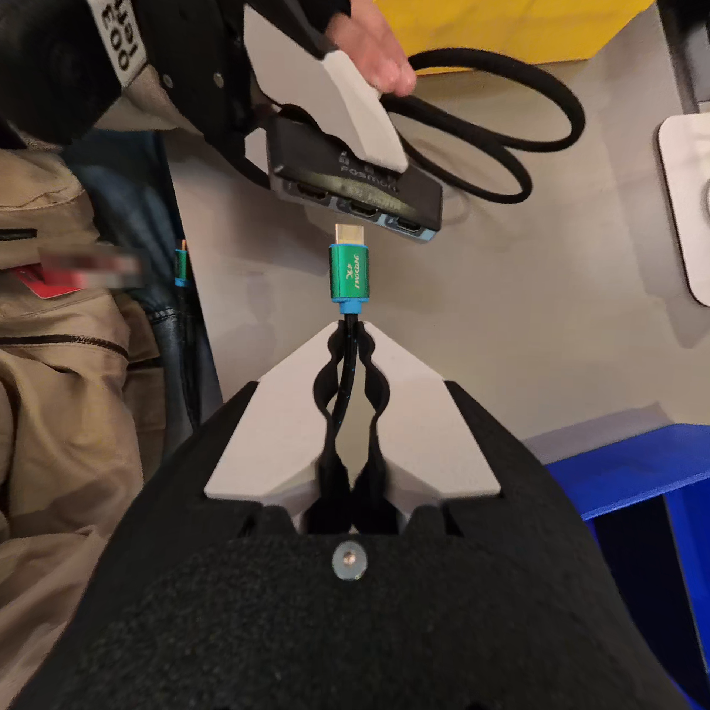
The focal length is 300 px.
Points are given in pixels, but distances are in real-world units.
Prompt: Distance, the spot at pixel (230, 315) to the spot at pixel (263, 63)?
Response: 17.9cm.

Prompt: What is the distance between the camera and the spot at pixel (106, 417)?
Response: 24.8cm.

Prompt: What's farther from the viewpoint: the spot at pixel (541, 480) or the spot at pixel (648, 182)?
Response: The spot at pixel (648, 182).

Prompt: How far is the spot at pixel (541, 480) away from the spot at pixel (164, 625)?
Response: 7.3cm.

Prompt: Quick one: depth of the spot at pixel (263, 63)?
Response: 13.9cm.

Prompt: What is the distance between the camera and the spot at pixel (230, 315)?
Response: 27.0cm.

Prompt: How much farther from the camera is the spot at pixel (75, 530) than the spot at pixel (164, 625)?
Response: 20.5cm.

